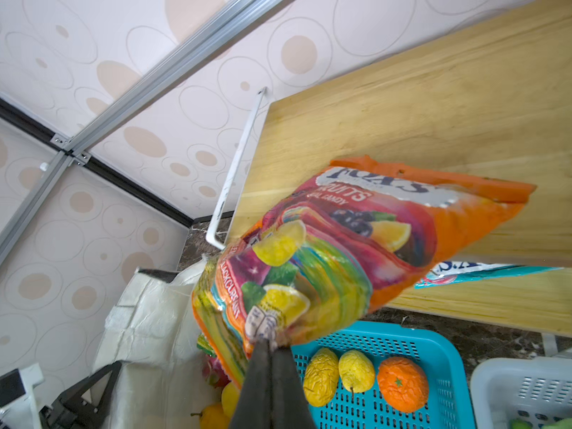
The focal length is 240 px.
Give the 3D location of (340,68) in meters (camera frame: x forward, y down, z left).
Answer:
(0.398, -0.226, -0.088)

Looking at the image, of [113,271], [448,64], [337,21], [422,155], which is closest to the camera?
[422,155]

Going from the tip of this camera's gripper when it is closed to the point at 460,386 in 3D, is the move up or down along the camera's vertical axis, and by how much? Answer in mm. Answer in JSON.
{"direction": "down", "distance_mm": 134}

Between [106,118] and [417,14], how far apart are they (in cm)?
59.4

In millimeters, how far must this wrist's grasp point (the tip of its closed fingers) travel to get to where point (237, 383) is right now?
19

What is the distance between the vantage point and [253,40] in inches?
14.70

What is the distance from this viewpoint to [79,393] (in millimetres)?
344

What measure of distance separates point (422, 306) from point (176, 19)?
1.650 ft

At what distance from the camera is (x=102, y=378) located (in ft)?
1.247

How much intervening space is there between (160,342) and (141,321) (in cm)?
6.4

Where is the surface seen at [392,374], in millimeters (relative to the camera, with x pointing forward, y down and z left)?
(360, 218, -153)

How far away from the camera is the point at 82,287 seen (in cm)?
63.2

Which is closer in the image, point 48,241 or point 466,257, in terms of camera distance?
point 466,257

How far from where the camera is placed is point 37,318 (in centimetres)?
54.6

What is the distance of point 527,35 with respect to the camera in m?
0.185

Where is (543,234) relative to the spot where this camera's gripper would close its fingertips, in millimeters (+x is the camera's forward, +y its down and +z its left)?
(37, -40, -139)

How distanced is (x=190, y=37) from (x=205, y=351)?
54.4 cm

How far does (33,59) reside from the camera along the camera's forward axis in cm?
43.1

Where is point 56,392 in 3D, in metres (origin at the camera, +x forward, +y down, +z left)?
(0.559, 0.410, 0.567)

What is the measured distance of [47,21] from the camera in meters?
0.370

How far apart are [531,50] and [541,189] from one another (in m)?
0.108

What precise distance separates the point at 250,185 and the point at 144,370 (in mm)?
406

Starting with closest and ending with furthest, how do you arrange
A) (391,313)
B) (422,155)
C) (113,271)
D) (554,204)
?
1. (554,204)
2. (422,155)
3. (391,313)
4. (113,271)

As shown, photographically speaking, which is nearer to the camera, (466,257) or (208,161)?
(466,257)

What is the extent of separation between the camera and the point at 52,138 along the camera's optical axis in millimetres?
588

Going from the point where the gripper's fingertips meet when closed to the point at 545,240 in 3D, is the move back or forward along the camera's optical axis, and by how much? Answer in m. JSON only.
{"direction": "forward", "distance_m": 0.036}

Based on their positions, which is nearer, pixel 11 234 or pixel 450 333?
pixel 450 333
